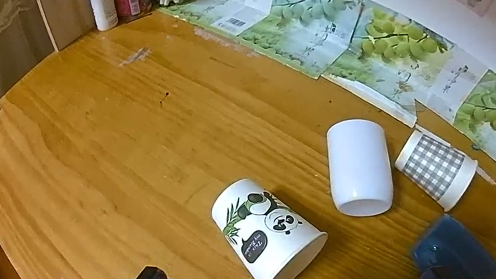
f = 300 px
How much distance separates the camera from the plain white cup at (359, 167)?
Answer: approx. 28.5 cm
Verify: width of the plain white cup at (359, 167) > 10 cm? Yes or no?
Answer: no
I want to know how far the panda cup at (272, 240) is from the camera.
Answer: approx. 22.2 cm
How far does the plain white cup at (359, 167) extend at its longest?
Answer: approx. 9.9 cm
